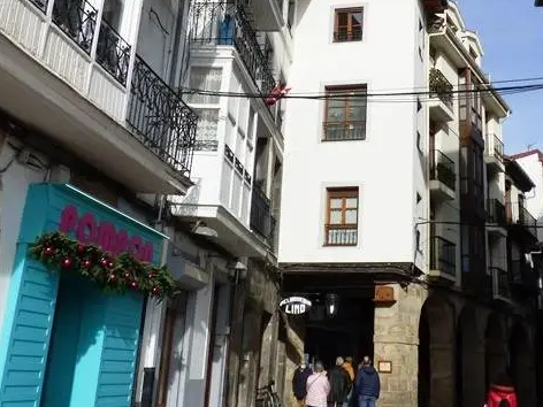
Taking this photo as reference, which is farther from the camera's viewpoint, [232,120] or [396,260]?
[396,260]

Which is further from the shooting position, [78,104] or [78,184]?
[78,184]

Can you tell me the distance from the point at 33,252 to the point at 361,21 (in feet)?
52.7

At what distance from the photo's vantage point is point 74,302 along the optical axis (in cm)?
842

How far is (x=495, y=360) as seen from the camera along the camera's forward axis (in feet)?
79.7

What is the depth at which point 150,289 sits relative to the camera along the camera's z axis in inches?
331

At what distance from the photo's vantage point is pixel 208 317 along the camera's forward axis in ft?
40.2

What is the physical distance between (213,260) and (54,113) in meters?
6.21

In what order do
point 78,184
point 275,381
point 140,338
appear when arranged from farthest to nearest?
1. point 275,381
2. point 140,338
3. point 78,184

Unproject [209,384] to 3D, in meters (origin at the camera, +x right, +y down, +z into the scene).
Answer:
(-1.19, 3.66, 12.75)

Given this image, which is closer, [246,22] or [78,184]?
[78,184]

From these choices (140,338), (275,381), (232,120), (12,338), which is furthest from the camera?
(275,381)

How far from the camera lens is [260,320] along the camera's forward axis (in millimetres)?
16714

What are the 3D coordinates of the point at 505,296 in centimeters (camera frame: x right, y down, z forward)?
(967, 384, 2438)

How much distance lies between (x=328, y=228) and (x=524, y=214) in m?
17.1

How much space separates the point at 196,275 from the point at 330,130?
396 inches

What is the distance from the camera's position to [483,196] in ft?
82.2

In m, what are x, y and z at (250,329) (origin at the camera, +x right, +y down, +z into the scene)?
(-0.49, 3.23, 16.02)

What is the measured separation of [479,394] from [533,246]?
11809 mm

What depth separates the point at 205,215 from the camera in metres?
10.7

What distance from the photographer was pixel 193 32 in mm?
11765

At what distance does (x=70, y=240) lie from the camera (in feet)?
23.1

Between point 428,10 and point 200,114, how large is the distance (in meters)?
14.2
